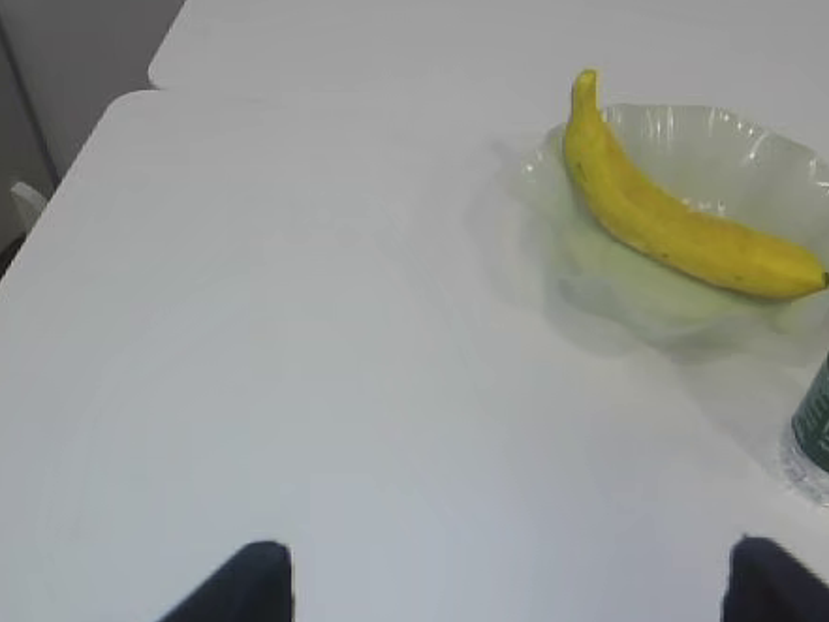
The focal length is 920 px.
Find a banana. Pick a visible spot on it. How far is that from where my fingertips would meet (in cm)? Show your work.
Where the fingertips would meet: at (509, 606), depth ≈ 12.0 cm
Banana: at (722, 252), depth ≈ 57.3 cm
Forward = object depth - fingertip depth = 57.3 - 12.0 = 45.3 cm
Right of the fingertips ≈ 14.1 cm
Down from the fingertips ≈ -10.0 cm
Distance = sqrt(forward^2 + right^2 + down^2) = sqrt(45.3^2 + 14.1^2 + (-10.0)^2) = 48.5 cm
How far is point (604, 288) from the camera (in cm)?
52.9
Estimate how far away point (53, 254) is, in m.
0.58
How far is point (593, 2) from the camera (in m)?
0.84
